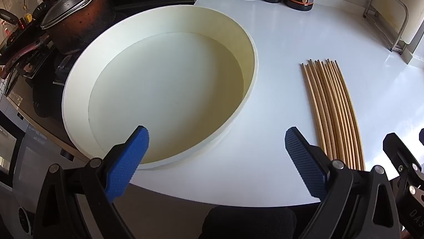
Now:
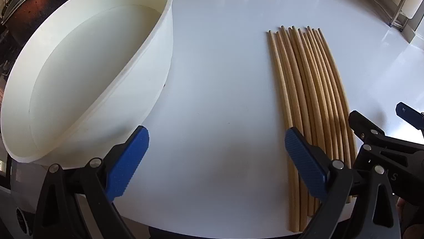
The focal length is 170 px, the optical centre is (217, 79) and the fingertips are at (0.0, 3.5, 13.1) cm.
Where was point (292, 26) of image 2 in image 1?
[317, 59]
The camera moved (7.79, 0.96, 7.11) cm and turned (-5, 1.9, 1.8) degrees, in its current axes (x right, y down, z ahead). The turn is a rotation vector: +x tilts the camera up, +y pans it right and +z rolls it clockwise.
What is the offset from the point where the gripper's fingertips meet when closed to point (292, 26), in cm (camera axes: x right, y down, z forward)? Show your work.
Same point in image 1: (317, 59)
Lens distortion: too large to triangulate
Depth by eye ≈ 22.2 cm
Right of the camera ≈ 10.9 cm
Down from the camera ≈ -7.8 cm
From the fingertips = (right, down, depth) - fingertips = (10.9, -7.8, 22.2) - (0.0, 3.5, 13.1) = (10.9, -11.3, 9.1) cm
Between the fingers? no
